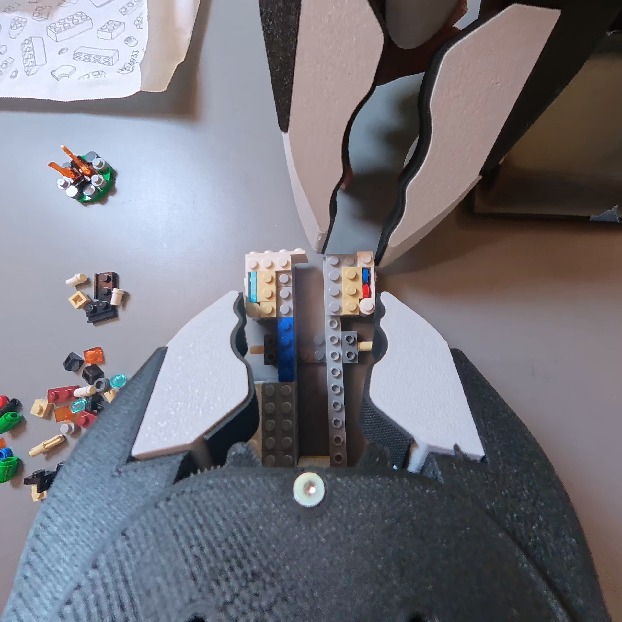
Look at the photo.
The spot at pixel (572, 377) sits 13.5 cm from the camera.
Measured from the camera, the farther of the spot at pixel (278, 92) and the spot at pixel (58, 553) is the spot at pixel (278, 92).
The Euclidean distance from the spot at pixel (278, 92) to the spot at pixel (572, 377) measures 18.8 cm.
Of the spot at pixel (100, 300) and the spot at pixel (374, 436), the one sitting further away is the spot at pixel (100, 300).
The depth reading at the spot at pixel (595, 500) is 12.6 cm.
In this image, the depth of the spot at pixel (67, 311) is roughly 16.1 cm.
